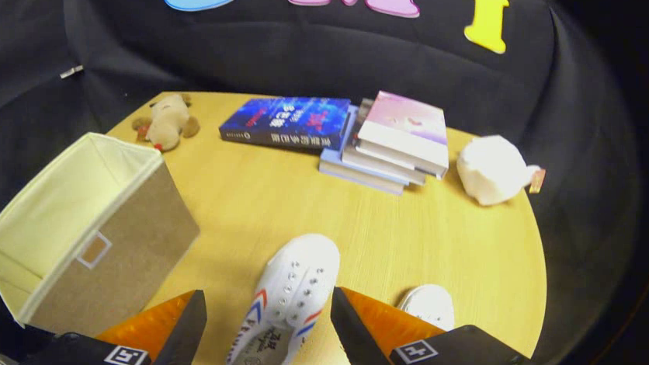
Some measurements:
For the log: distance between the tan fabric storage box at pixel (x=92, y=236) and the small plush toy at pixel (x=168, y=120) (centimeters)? It comes to 42.8 cm.
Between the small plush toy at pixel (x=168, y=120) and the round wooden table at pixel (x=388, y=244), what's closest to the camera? the round wooden table
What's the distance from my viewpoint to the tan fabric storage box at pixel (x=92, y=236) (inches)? Maybe 6.2 in.
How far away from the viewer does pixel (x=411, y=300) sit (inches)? The camera is 10.0 in from pixel (x=411, y=300).
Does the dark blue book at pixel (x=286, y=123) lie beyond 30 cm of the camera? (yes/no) yes
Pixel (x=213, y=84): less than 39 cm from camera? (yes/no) no
